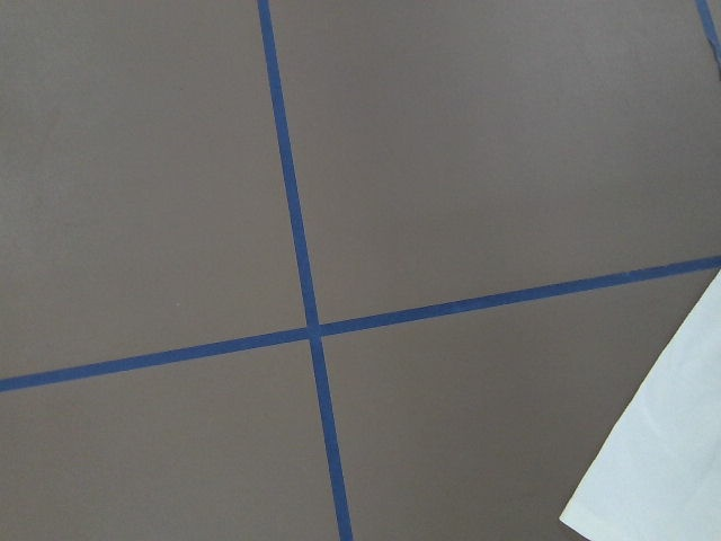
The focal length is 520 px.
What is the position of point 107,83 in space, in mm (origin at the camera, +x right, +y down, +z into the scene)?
(-224, -167, 461)

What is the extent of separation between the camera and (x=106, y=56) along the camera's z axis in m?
0.466

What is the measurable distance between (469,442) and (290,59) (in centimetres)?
36.2

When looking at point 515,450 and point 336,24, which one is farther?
point 336,24

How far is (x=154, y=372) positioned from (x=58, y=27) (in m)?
0.323

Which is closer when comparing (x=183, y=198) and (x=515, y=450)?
(x=515, y=450)

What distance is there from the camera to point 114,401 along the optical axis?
41.9 centimetres

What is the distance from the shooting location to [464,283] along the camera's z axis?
0.439 metres

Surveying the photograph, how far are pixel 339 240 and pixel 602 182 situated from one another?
0.233m

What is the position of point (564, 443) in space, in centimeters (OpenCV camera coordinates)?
(16.3, 13.6, 42.0)

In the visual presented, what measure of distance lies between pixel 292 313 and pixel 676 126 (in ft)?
1.232

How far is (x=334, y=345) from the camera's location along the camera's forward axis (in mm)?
429

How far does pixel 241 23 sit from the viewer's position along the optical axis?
473mm

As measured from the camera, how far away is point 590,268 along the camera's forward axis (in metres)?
0.442

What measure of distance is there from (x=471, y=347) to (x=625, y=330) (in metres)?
0.130

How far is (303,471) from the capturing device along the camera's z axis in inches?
16.27

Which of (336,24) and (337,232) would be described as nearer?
(337,232)

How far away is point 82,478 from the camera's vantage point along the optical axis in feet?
1.344

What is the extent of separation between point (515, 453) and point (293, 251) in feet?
0.797

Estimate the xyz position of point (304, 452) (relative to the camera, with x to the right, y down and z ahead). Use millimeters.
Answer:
(-45, 142, 416)

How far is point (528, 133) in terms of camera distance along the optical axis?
46.0 cm
